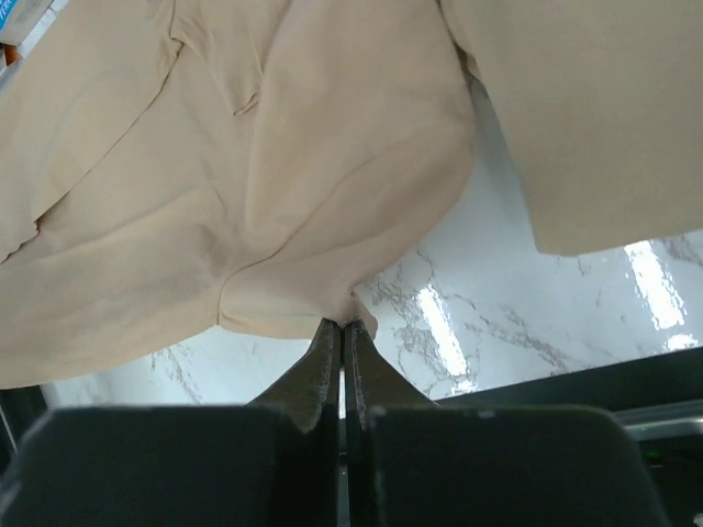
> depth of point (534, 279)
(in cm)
The depth is 26.8 cm.
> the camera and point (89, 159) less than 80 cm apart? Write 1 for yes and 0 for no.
1
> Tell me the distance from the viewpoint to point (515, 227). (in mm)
Approximately 267 mm.
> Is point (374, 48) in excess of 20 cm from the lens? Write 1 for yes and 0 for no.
1
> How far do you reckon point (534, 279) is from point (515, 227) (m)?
Close to 0.034 m.
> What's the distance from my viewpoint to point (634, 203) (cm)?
It's 21.1 cm away.
